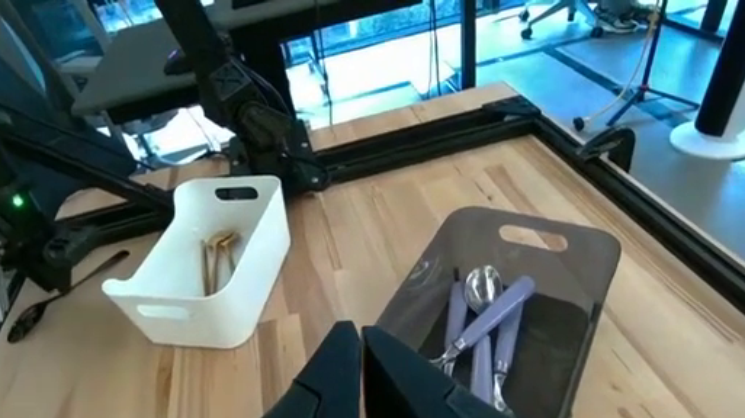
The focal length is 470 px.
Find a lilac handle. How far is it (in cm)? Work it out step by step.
Pixel: (507, 304)
Endpoints: (455, 350), (532, 281)
Span in pixels = √((532 - 455)² + (350 - 281)²) = 103 px
Real span ≈ 9.1 cm
Depth = focal length × real span / span in pixels = 470 × 9.1 / 103 = 41.5 cm
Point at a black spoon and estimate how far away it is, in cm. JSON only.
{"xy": [29, 318], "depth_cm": 55.7}
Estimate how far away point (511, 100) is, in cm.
68.9
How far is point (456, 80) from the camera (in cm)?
270.6
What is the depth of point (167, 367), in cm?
46.2
